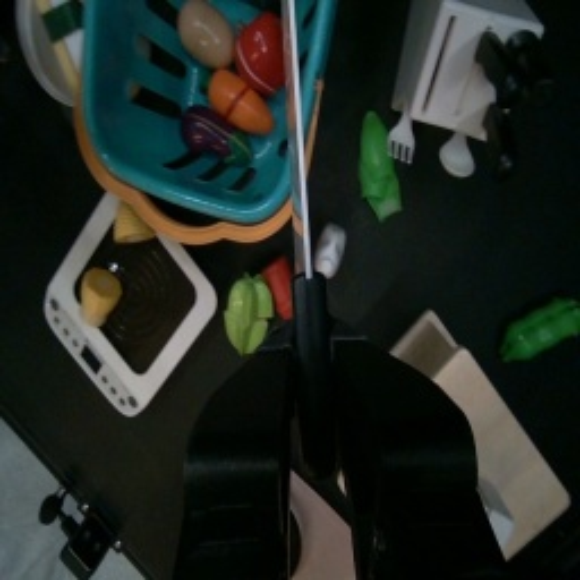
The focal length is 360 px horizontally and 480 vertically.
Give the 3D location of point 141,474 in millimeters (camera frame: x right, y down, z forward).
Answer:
(-204, 190, 480)

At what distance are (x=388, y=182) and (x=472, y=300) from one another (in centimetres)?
14.2

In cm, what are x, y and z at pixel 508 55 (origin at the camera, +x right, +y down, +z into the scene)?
(13.7, -11.0, 22.2)

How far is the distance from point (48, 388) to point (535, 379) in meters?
0.615

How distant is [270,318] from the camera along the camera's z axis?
0.424 m

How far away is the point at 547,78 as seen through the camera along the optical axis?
0.693 feet

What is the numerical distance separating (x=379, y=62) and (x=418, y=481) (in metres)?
0.378

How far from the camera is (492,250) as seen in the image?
395mm

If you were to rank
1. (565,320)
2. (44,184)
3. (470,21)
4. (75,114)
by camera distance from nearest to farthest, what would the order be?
(470,21)
(75,114)
(565,320)
(44,184)

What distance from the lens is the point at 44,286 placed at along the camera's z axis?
45.1 centimetres

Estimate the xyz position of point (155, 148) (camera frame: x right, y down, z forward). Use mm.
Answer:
(-129, -99, 335)

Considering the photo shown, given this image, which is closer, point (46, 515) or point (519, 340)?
point (519, 340)

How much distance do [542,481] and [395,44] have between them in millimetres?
349

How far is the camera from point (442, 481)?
0.234 ft

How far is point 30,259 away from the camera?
44.8 centimetres

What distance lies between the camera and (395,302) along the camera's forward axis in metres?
0.414

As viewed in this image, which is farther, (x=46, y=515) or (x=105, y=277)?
(x=46, y=515)

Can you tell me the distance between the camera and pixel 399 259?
40.7 centimetres

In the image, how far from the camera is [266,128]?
1.223ft

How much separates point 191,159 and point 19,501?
45.2 cm

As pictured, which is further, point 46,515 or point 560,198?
point 46,515

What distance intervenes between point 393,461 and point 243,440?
31 millimetres

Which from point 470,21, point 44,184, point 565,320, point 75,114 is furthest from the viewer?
point 44,184
